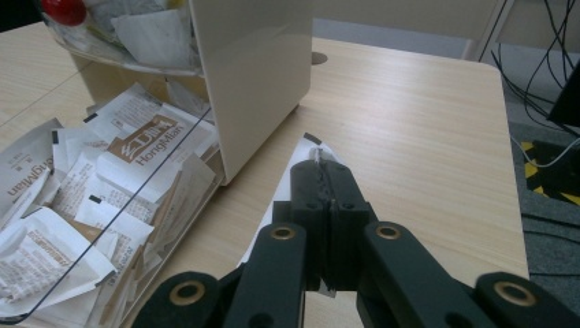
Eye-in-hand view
Which one is closer to the lens, pixel column 520, row 168 or pixel column 542, row 55, in this image? Tell me briefly. -> Pixel column 520, row 168 is in front.
For this image, determine the depth of the box wall located at column 252, row 75. Tell me briefly. -> It's about 201 mm away.
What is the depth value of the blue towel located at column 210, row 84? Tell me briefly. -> This photo doesn't show any blue towel.
